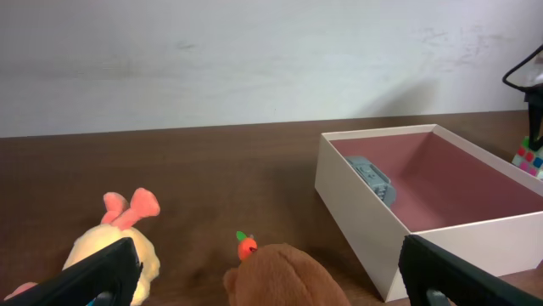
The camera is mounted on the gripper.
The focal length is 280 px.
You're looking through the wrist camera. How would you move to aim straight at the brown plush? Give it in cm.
Jog 0.6 cm right and 8.7 cm down.
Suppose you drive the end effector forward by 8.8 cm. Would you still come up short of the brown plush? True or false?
False.
